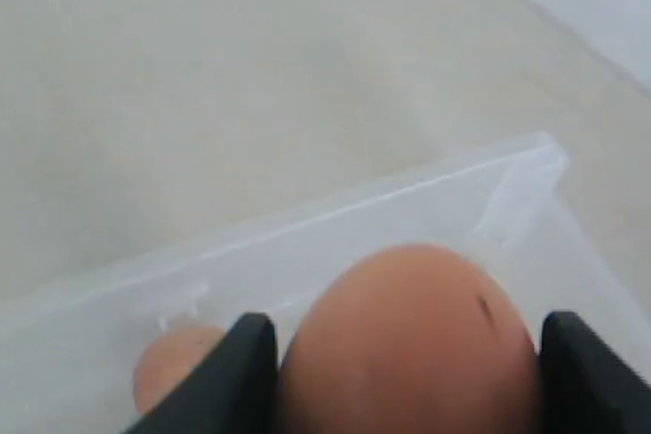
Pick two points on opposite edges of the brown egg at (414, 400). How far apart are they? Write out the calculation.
Actual size ≈ 3.7 cm
Edge pixels: (278, 400), (539, 400)
Size in the image = 539 - 278 = 261 px
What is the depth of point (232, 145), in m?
0.387
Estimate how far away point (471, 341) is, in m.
0.098
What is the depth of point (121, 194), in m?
0.354
